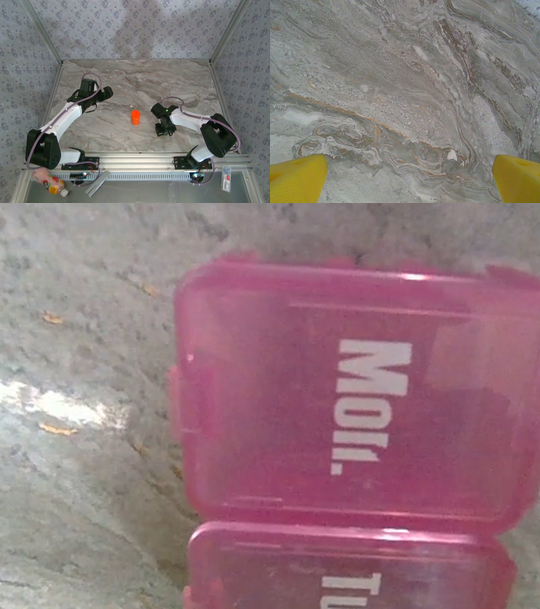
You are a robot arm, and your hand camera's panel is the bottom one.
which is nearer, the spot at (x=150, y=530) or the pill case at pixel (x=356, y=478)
pill case at pixel (x=356, y=478)
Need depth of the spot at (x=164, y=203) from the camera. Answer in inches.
2.8
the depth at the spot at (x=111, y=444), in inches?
3.3
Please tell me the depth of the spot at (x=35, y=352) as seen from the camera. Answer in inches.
3.1
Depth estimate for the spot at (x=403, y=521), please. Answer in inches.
2.5
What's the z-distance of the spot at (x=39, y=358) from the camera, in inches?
3.1
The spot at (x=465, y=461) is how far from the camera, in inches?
2.4
